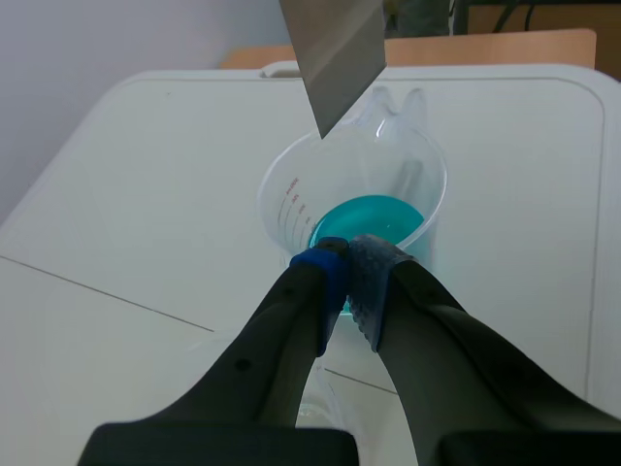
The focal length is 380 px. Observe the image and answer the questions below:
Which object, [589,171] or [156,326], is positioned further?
[156,326]

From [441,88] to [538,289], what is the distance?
19.1cm

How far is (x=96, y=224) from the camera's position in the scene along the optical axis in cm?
36.6

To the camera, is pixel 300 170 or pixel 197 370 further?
pixel 197 370

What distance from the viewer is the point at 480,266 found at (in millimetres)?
237

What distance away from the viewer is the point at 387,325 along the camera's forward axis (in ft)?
0.34

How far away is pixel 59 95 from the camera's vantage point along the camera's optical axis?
55.2cm

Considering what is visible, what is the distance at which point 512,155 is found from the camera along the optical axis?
269 mm

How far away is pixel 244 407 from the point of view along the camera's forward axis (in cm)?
6.0

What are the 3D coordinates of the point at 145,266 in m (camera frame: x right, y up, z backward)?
(-0.142, -0.022, -0.320)

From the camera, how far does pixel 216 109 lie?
40.5 centimetres

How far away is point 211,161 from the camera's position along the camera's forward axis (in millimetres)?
364

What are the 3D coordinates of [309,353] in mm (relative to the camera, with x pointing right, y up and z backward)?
(-1, -30, -100)

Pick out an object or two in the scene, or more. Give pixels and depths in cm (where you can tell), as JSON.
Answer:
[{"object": "plate", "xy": [336, 54], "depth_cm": 14.3}, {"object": "blue beaker", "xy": [366, 215]}]

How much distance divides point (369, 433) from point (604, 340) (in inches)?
5.26

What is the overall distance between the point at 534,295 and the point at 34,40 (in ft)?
2.15

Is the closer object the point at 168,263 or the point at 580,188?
the point at 580,188

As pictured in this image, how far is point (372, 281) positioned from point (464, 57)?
443 millimetres
